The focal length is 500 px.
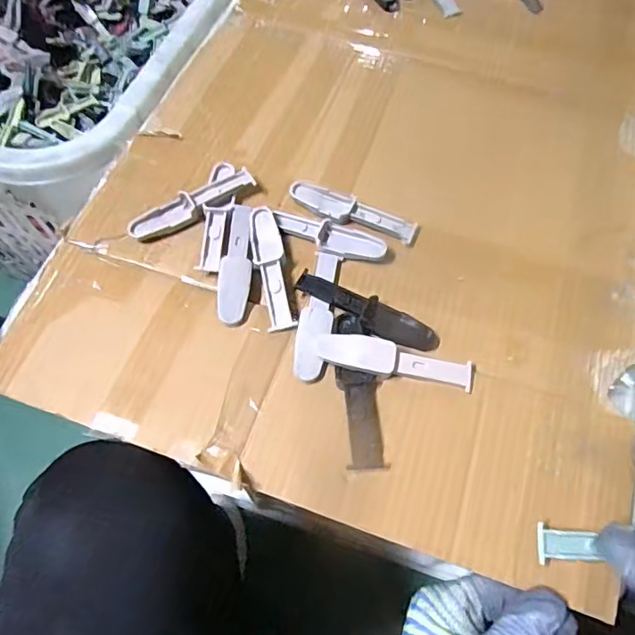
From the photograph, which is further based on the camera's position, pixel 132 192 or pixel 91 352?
pixel 132 192

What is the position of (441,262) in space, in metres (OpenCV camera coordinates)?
(0.095, -0.042, 0.384)

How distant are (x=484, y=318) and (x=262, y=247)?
0.562 ft

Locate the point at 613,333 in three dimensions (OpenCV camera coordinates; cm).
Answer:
(20.9, 1.2, 35.3)

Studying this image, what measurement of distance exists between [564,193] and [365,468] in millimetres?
293

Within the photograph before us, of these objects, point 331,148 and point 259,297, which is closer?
point 259,297

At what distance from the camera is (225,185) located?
0.401m

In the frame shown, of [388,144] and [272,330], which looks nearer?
[272,330]

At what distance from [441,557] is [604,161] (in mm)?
359

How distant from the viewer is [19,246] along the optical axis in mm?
667

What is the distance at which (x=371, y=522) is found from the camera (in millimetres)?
293

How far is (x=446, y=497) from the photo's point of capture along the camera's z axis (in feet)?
0.984

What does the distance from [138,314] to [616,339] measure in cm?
33.7

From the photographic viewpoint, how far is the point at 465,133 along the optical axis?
46.3cm

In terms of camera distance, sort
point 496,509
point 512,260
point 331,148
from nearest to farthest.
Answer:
point 496,509
point 512,260
point 331,148

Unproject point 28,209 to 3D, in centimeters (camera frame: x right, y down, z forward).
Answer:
(-33.6, -12.6, 58.0)

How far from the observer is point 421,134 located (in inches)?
18.10

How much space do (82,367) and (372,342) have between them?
193mm

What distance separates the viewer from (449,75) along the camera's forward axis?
0.492 m

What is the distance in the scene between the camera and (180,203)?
395 millimetres

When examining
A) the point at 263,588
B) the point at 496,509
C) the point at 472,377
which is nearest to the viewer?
the point at 496,509

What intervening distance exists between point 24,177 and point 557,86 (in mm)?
514

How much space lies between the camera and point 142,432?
0.315 metres
